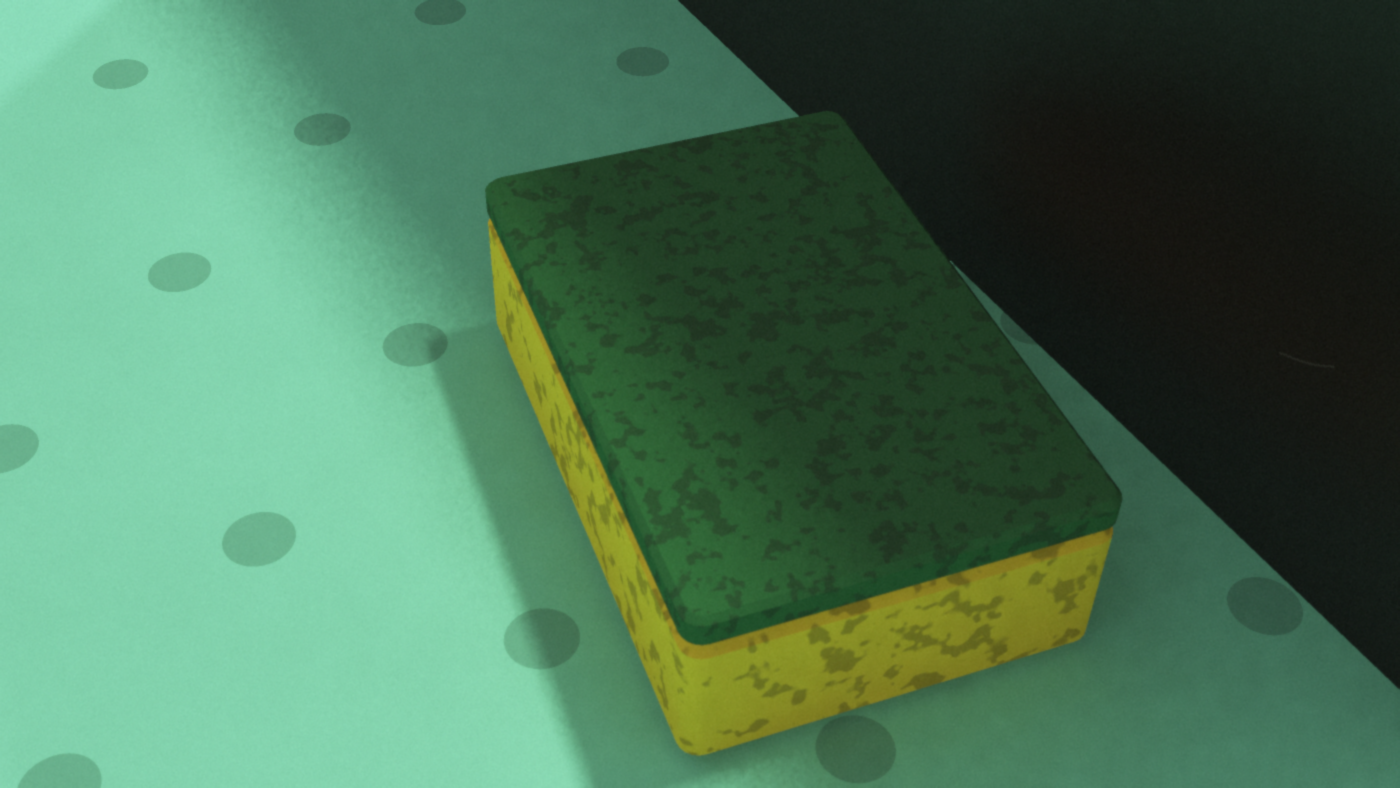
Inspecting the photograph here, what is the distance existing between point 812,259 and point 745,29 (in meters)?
0.109

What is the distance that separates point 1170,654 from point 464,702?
106 millimetres

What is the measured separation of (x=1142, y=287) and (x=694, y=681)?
4.04 inches

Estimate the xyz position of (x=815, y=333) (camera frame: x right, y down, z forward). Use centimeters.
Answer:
(1.8, -0.9, 25.9)

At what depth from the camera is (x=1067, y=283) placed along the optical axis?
292 mm

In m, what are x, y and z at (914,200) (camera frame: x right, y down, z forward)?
(0.041, -0.037, 0.328)

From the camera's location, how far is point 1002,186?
11.80 inches

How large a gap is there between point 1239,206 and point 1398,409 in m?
0.037

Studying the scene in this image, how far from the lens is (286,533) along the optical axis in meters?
0.271

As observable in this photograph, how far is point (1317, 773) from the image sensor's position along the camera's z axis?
242 mm

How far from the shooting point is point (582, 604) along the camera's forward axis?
262 mm

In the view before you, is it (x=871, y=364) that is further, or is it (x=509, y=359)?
(x=509, y=359)

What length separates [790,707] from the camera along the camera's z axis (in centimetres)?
24.0

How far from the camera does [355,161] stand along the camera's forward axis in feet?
1.125

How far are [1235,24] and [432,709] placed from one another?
150 mm

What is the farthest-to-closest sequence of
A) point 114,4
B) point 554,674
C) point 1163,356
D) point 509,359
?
point 114,4 → point 509,359 → point 1163,356 → point 554,674

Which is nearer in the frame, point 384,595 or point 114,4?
point 384,595

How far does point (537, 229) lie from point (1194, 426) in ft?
0.366

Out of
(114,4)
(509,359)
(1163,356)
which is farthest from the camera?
(114,4)

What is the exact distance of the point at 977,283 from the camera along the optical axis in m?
0.318

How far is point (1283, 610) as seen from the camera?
0.864ft

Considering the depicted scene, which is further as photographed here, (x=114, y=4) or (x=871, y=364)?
(x=114, y=4)

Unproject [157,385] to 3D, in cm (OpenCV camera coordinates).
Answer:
(-9.5, -0.1, 29.5)
